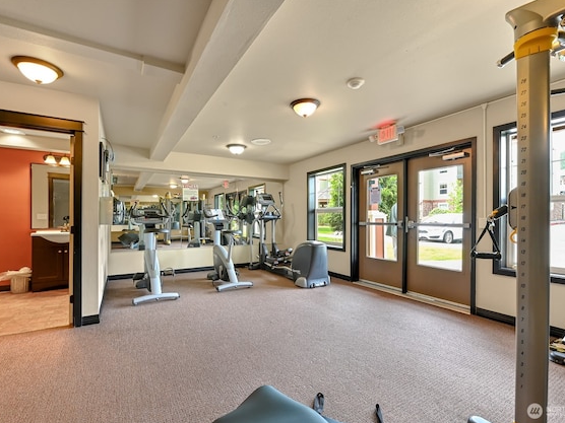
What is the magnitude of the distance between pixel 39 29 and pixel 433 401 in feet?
11.5

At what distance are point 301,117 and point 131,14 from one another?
2.18 metres

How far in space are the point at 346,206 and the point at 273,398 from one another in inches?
173

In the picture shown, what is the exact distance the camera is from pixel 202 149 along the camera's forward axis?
5.07m

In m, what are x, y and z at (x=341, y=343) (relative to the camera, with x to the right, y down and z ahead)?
(0.54, 1.20, 2.50)

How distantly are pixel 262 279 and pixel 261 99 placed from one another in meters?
3.28

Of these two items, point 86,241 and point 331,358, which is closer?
point 331,358

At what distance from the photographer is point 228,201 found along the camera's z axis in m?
7.03

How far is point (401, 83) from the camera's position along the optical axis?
8.80 ft

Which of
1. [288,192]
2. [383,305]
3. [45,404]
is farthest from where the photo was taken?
[288,192]

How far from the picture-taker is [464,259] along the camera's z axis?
11.6ft

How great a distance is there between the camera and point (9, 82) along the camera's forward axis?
2593 mm

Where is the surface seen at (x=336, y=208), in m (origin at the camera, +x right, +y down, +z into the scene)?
(1.07, -0.06, 5.48)

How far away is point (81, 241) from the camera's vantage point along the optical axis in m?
2.86

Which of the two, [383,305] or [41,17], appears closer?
[41,17]

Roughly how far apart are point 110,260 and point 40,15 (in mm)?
4272

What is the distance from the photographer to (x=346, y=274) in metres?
5.11

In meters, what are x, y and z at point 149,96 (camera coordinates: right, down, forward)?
(-1.41, -1.22, 2.90)

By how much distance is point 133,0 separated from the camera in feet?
5.30

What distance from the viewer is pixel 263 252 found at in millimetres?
6220

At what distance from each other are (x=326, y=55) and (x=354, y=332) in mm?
2527

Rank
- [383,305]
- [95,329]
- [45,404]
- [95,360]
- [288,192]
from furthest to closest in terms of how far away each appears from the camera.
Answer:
1. [288,192]
2. [383,305]
3. [95,329]
4. [95,360]
5. [45,404]

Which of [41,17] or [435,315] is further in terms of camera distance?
[435,315]
